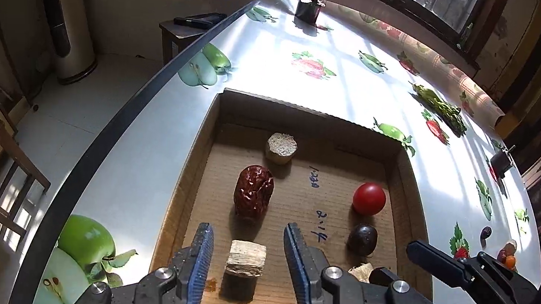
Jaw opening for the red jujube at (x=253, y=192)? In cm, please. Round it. It's about 3 cm across.
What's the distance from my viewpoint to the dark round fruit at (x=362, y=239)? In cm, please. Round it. The camera is 16 cm from the dark round fruit at (x=362, y=239).
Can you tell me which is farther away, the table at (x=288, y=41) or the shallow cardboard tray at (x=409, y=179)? My answer is the table.
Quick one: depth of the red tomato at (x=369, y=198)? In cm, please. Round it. About 17 cm.
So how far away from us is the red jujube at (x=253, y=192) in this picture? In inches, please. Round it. It's 6 in away.
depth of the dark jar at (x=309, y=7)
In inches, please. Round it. Approximately 17 in.
